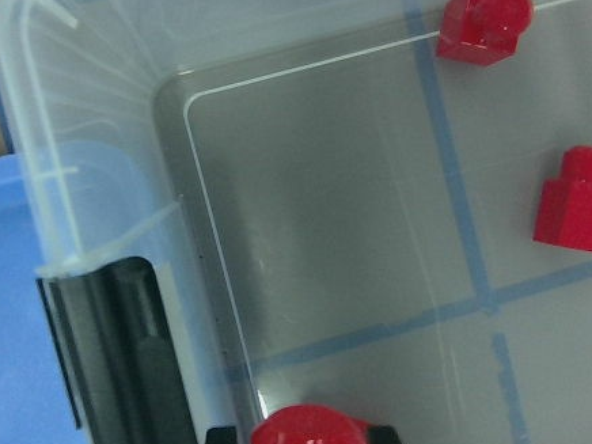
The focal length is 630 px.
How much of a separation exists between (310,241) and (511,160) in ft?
0.416

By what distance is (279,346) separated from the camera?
1.230ft

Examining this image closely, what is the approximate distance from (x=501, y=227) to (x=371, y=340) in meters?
0.102

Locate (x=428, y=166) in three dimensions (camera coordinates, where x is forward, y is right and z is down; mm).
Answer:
(375, 77, -32)

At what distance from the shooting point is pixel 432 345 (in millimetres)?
385

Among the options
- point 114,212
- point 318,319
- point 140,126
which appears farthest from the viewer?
point 318,319

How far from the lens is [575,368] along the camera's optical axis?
396 millimetres

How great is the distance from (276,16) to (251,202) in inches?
4.09

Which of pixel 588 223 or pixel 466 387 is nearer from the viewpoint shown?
pixel 588 223

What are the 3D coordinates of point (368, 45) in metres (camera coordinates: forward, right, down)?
(0.365, 0.041, -0.100)

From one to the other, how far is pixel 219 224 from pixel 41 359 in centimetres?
13.2

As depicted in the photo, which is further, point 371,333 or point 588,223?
point 371,333

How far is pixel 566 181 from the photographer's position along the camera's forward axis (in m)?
0.357

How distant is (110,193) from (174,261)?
10.9 cm

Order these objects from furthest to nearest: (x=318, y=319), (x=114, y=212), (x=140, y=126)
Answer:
(x=318, y=319) → (x=140, y=126) → (x=114, y=212)

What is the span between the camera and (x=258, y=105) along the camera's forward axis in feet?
1.186

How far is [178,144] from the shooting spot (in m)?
0.359

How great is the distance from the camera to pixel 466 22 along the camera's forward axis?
32.9 cm

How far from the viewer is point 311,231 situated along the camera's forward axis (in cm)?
37.1

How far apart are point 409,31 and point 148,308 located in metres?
0.241

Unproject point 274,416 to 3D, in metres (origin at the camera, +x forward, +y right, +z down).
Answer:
(0.144, -0.005, 0.045)

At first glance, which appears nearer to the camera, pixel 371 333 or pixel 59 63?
pixel 59 63

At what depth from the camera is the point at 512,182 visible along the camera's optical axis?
15.03 inches
